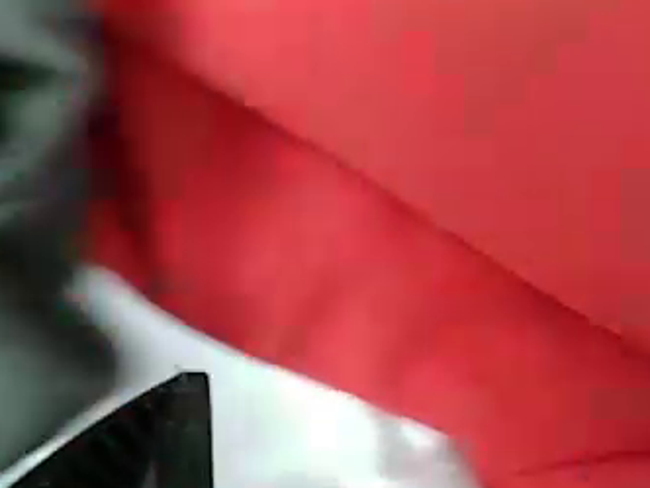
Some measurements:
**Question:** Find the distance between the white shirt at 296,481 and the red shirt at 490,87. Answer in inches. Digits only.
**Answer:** 3.1

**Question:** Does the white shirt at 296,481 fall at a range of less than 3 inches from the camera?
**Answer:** No.

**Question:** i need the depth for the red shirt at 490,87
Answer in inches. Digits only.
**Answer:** 4.9

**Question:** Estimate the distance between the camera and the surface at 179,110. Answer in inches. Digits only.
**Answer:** 5.1

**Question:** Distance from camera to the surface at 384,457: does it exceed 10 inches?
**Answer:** No.

